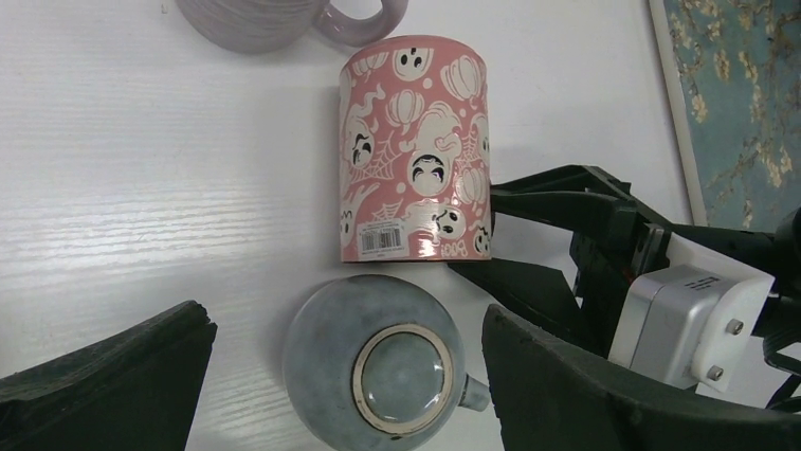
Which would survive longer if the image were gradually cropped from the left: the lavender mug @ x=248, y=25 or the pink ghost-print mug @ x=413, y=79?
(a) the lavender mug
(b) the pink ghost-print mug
(b)
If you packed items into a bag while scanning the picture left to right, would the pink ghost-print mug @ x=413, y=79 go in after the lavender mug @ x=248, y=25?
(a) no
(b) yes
(b)
